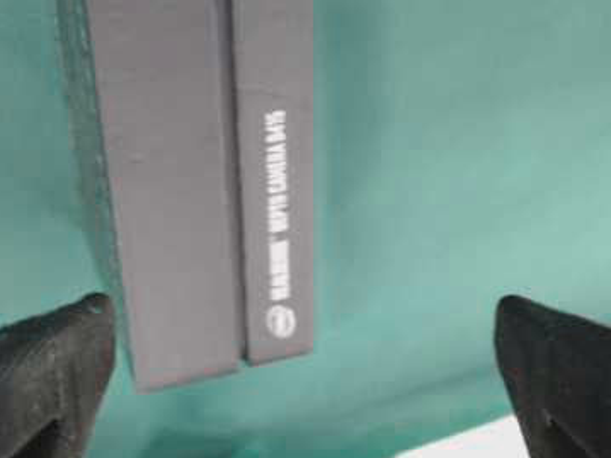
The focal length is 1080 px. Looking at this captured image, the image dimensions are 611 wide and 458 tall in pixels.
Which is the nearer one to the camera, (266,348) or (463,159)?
(266,348)

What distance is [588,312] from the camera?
0.49 metres

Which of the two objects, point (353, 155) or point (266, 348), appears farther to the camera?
point (353, 155)

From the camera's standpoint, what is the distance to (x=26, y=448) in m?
0.14

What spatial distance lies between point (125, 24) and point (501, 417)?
320mm

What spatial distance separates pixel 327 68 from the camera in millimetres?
383

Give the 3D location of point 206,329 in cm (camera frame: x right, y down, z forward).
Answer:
(-2.8, 2.9, 31.0)

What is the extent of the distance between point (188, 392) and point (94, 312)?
0.945ft

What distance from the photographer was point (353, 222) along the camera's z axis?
423mm

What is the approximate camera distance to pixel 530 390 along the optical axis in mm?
149

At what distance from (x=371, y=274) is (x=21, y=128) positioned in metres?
0.15

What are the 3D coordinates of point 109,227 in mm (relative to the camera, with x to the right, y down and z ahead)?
(-53, 0, 294)

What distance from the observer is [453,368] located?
0.48 m

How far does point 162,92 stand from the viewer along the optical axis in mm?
268

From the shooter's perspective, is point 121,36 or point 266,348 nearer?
point 121,36

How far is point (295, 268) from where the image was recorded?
30.9cm

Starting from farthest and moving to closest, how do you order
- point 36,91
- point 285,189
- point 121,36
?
point 36,91 > point 285,189 > point 121,36

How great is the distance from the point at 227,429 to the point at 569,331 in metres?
0.33

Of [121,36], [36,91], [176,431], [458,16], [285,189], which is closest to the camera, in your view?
[121,36]

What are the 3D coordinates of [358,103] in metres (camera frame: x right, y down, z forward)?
(0.019, -0.045, 0.395)

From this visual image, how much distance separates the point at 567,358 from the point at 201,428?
33.4cm

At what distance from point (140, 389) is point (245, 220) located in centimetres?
6.1

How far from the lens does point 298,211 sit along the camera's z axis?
0.982 ft
